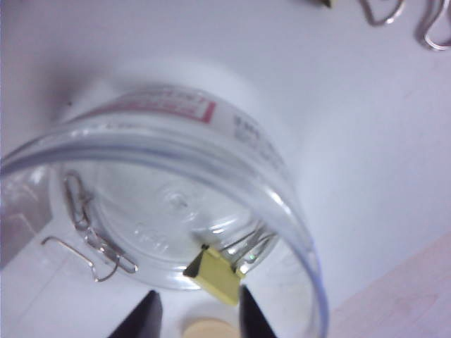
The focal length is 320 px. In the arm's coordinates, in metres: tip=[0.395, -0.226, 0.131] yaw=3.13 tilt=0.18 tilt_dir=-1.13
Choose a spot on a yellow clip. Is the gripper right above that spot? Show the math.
Yellow clip: at (215, 276)
Going straight down, the gripper lands at: (219, 220)
Error right in the picture ≈ -0.001 m
Error up in the picture ≈ -0.021 m
Picture right, in the arm's axes = (cos(yaw), sin(yaw)) = (cos(3.13), sin(3.13)) = (-1.000, 0.012)
Picture up, in the arm's axes = (-sin(yaw), cos(yaw)) = (-0.012, -1.000)
Move = error right × picture right + error up × picture up = -0.001 × (-1.000, 0.012) + (-0.021) × (-0.012, -1.000) = (0.001, 0.021) m
Target = tip + move = (0.395, -0.226) + (0.001, 0.021) = (0.396, -0.205) m
Length of the move = √(0.001² + 0.021²) = 0.021 m
Lined up (within 0.02 m)? 0.021 ≥ 0.02, so no
